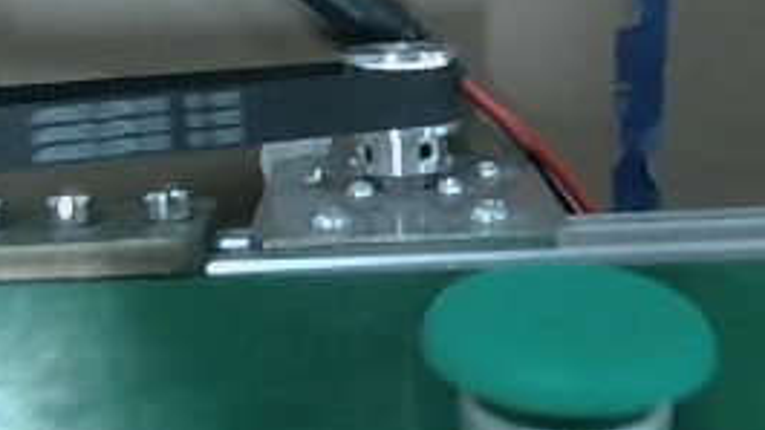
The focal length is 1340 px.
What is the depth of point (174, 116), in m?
0.214
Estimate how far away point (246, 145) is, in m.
0.219
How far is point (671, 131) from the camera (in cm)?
26.9
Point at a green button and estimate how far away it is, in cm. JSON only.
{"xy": [570, 344], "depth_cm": 19.1}
